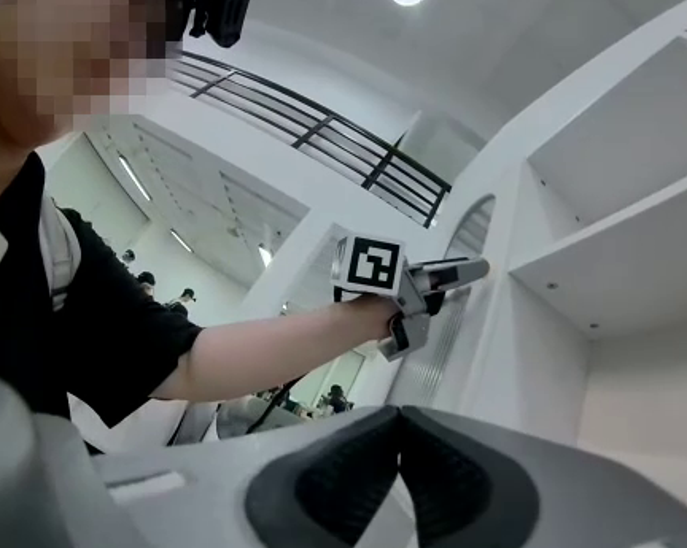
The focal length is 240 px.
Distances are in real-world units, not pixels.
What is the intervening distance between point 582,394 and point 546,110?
1.670 m

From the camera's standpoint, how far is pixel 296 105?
8.909 feet

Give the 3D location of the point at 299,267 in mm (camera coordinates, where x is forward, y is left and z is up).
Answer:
(1775, 317, 46)

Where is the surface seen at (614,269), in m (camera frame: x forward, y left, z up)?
(0.165, -0.301, 0.010)

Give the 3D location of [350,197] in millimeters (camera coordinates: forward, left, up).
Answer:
(2037, -48, 654)

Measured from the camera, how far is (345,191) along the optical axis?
2.052 m

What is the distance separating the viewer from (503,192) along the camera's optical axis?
0.390m

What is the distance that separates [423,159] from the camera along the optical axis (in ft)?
12.100

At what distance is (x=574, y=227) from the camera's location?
36.7 cm

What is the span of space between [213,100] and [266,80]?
700 mm

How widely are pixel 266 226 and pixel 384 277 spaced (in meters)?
3.383

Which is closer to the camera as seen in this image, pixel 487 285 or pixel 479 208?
pixel 487 285

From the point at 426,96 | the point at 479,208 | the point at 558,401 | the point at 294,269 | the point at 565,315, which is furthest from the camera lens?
the point at 426,96

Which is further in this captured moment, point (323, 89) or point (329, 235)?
point (323, 89)

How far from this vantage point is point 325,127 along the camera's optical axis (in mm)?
2582

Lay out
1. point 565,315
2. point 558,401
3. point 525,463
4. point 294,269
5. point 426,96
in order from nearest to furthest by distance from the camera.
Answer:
point 525,463 → point 558,401 → point 565,315 → point 294,269 → point 426,96

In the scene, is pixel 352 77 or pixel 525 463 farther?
pixel 352 77

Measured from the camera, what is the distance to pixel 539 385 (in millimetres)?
231

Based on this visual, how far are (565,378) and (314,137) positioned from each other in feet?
9.569

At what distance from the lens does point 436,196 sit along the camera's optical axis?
2.559m

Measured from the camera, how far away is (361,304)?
28.8 cm

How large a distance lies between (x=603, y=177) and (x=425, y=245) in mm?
1712

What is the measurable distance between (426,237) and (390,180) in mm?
977
